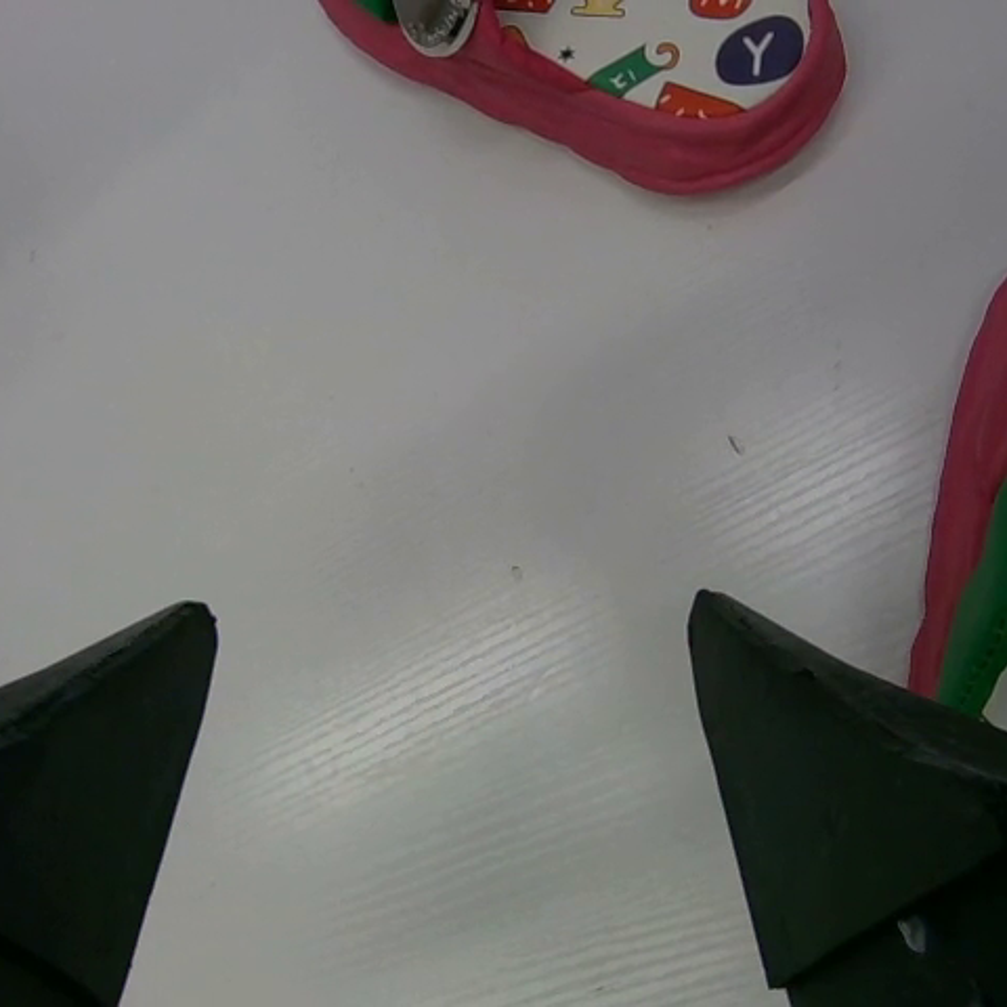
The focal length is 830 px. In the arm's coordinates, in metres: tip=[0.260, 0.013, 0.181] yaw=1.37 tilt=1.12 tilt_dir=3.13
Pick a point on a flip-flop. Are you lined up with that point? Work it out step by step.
Flip-flop: at (687, 95)
Spot straight below the gripper: (628, 647)
Gap right in the picture: about 0.038 m
Gap up in the picture: about 0.177 m
Picture right, in the arm's axes = (cos(yaw), sin(yaw)) = (cos(1.37), sin(1.37)) = (0.199, 0.980)
Picture up, in the arm's axes = (-sin(yaw), cos(yaw)) = (-0.980, 0.199)
Move = gap right * picture right + gap up * picture up = 0.038 * (0.199, 0.980) + 0.177 * (-0.980, 0.199) = (-0.166, 0.072) m
Goal = tip + move = (0.260, 0.013) + (-0.166, 0.072) = (0.094, 0.085) m
Distance to move = sqrt((-0.166)^2 + 0.072^2) = 0.181 m
Lined up (within 0.02 m)? 0.181 >= 0.02, so no
